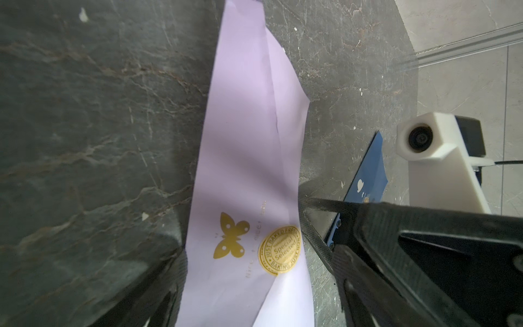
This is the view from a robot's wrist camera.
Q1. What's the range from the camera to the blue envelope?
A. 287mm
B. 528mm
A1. A. 287mm

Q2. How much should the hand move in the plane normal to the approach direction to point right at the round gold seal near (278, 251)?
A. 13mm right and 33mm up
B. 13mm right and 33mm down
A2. B. 13mm right and 33mm down

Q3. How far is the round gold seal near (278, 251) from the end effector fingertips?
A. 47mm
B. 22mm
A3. A. 47mm

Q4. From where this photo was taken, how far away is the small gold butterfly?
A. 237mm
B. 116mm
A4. B. 116mm

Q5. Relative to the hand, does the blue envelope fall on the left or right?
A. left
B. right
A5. B. right

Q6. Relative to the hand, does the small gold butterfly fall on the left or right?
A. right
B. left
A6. B. left

